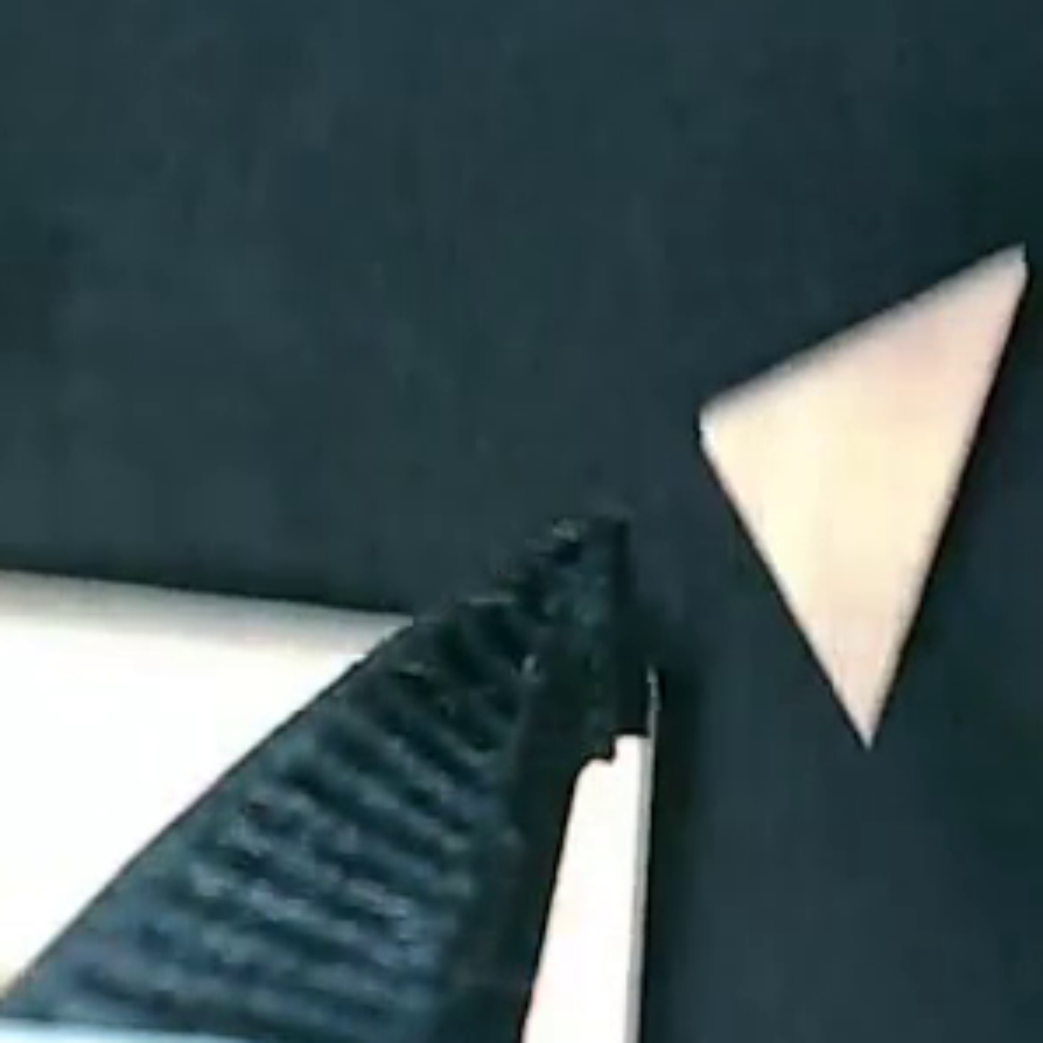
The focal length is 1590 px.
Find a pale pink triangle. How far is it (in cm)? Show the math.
Pixel: (862, 463)
Opposite edges: (700, 414), (952, 500)
Apparent span = sqrt((952 - 700)^2 + (500 - 414)^2) = 266 px
Physical span: about 2.7 cm
Distance = focal length * physical span / apparent span = 1590 * 2.7 / 266 = 16.1 cm
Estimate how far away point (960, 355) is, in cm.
15.7
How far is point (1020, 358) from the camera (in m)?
0.16
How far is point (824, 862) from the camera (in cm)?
17.1
